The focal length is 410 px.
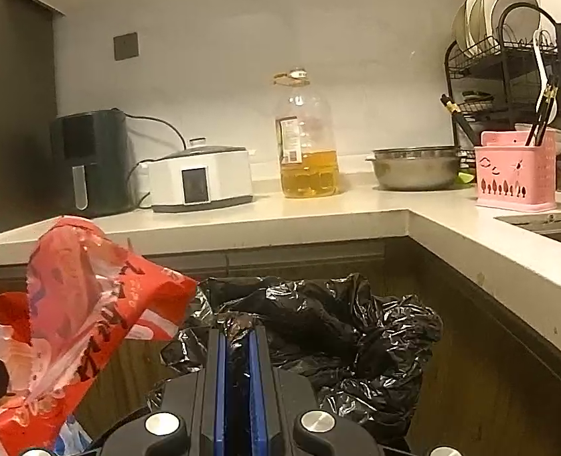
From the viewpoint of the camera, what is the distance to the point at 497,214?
1.946 ft

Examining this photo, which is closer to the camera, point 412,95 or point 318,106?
point 318,106

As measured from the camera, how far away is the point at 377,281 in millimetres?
753

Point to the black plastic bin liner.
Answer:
(325, 333)

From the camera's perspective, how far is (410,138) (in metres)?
1.253

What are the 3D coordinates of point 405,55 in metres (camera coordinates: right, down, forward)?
(0.411, -0.553, 1.211)

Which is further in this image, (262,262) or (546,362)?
(262,262)

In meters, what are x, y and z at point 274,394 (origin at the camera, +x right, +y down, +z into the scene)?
(-0.001, 0.037, 0.086)

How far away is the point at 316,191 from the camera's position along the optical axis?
1059mm

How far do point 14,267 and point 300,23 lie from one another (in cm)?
107.2

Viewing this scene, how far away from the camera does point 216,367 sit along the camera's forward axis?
0.319ft

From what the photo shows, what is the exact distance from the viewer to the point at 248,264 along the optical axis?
2.475 ft

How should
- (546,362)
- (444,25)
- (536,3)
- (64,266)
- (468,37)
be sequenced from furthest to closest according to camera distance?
(444,25) > (468,37) > (536,3) > (546,362) > (64,266)

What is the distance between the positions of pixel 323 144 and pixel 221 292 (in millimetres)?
952

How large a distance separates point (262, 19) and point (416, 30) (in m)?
0.501

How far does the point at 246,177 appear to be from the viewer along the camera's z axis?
3.420 feet

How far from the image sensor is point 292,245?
74.5 cm

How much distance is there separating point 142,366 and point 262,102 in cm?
84.5
